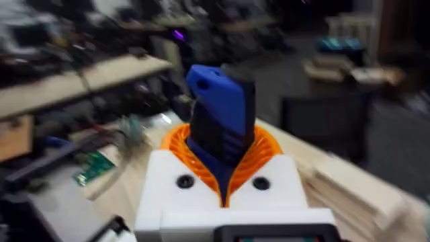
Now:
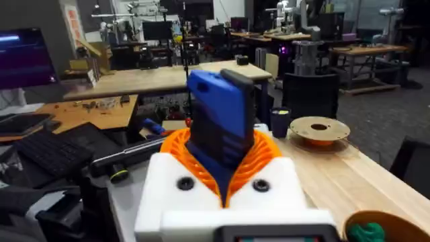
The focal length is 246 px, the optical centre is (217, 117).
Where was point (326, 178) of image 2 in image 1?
hidden
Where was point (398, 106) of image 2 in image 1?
[282, 69]
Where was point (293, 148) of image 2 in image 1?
hidden
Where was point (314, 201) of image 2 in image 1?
hidden
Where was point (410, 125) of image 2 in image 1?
[293, 82]
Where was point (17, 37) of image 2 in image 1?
out of view
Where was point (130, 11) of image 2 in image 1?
out of view
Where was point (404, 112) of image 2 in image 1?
[288, 73]
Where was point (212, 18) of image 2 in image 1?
[96, 13]
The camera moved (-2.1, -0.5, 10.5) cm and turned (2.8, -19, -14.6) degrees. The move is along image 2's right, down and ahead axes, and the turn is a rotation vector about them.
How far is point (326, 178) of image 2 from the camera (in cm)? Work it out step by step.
Match in image 1: hidden, so can't triangulate
Depth by eye ≈ 69.6 cm
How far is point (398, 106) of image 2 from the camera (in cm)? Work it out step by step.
Match in image 1: (282, 69)
Lens distortion: small
Corrected for the turn = (282, 69) rotated by (-2.8, 19, 14.6) degrees = (391, 107)
Parallax in x = 391 - 398 = -7 px, too small to triangulate
Depth by eye ≈ 340.3 cm
